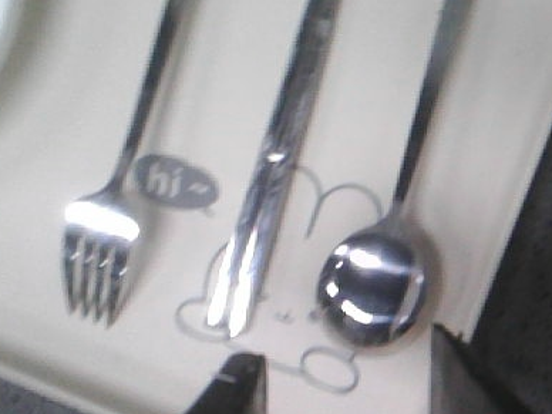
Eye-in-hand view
- sensor-to-surface at (248, 362) distance: 11.1 cm
- camera depth of the surface at (123, 165): 25.0 cm
- estimated depth of the surface at (512, 36): 22.5 cm
- the surface at (410, 101) camera distance: 23.3 cm
- the surface at (16, 379)–the surface at (384, 91) distance: 16.5 cm
- depth of the surface at (477, 91): 22.8 cm
